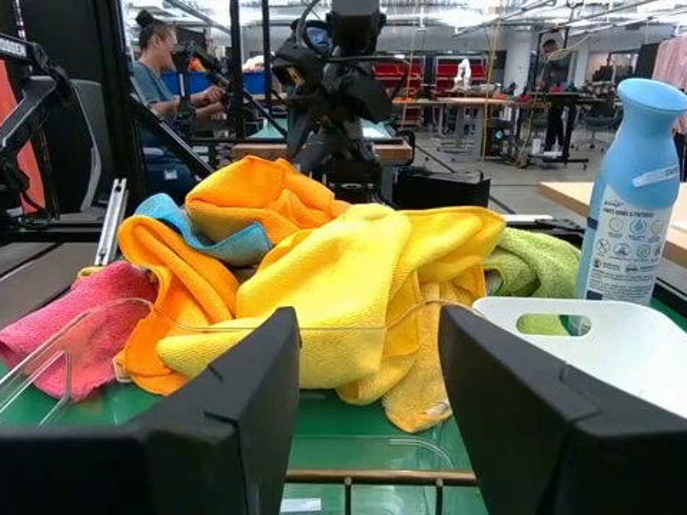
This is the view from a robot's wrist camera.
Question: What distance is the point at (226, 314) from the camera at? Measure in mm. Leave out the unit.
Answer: 420

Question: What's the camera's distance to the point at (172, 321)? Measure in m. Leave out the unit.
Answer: 0.404

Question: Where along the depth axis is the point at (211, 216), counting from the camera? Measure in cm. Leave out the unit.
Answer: 41.9

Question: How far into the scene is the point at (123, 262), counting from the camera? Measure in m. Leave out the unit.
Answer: 0.442

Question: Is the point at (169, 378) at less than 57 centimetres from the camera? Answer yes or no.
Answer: yes

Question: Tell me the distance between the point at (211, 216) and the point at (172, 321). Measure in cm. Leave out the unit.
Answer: 9.9

